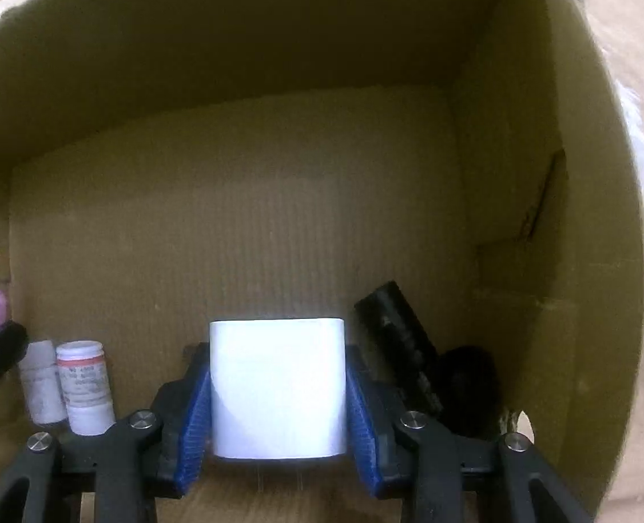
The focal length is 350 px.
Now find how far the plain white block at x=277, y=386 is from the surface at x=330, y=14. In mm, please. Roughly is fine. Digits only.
121
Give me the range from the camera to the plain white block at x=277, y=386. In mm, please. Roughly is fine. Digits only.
96
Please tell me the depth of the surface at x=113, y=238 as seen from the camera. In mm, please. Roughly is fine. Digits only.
158
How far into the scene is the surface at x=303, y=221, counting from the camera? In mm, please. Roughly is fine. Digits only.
152
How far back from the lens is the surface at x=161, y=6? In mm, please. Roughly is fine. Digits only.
79
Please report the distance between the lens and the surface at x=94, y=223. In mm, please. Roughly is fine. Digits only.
159
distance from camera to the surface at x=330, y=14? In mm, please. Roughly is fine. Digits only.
97
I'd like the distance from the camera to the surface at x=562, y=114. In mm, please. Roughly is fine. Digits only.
69
